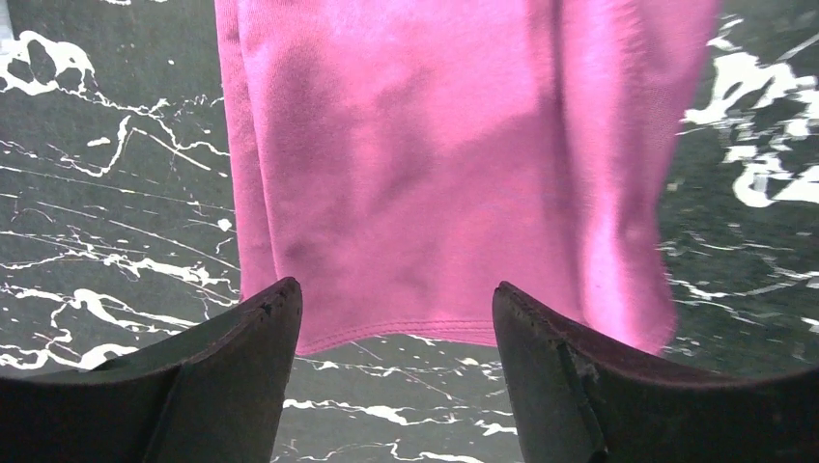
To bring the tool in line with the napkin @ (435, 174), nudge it right.
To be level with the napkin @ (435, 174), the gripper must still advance 2.3 inches.
